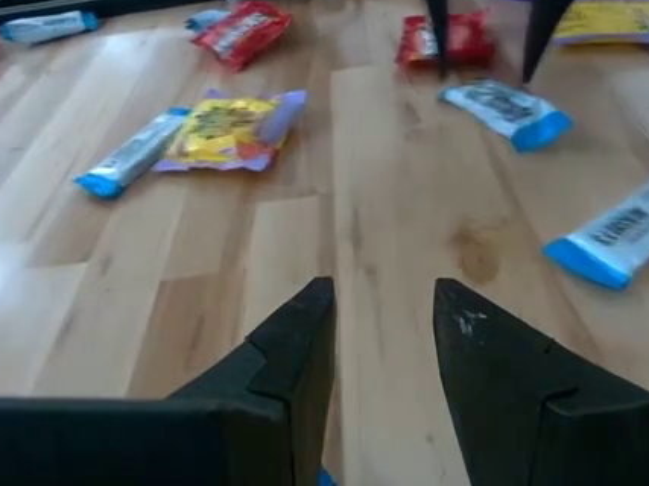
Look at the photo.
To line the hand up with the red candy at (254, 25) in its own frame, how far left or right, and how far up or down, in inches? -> You'd move 3.4 inches to the left and 2.7 inches up.
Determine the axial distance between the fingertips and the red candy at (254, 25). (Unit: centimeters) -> I'd say 35.0 centimeters.
